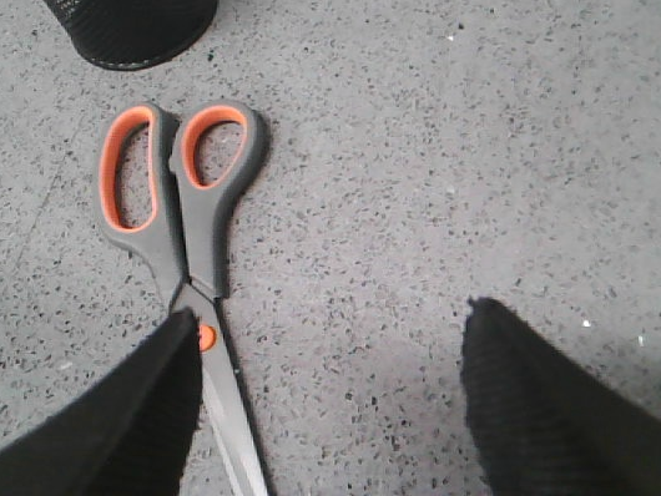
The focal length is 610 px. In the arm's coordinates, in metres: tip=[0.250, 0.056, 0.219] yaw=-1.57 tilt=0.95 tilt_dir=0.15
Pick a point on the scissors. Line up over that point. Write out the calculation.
Scissors: at (180, 241)
Spot straight below the gripper: (408, 447)
Offset right in the image ≈ -0.085 m
Offset up in the image ≈ 0.082 m
Image right, in the arm's axes = (cos(yaw), sin(yaw)) = (cos(-1.57), sin(-1.57)) = (0.001, -1.000)
Image up, in the arm's axes = (-sin(yaw), cos(yaw)) = (1.000, 0.001)
Move = offset right × image right + offset up × image up = -0.085 × (0.001, -1.000) + 0.082 × (1.000, 0.001) = (0.082, 0.085) m
Goal = tip + move = (0.250, 0.056) + (0.082, 0.085) = (0.332, 0.141) m
Distance to move = √(0.082² + 0.085²) = 0.118 m
Lined up to begin with (within 0.02 m)? 0.118 ≥ 0.02, so no
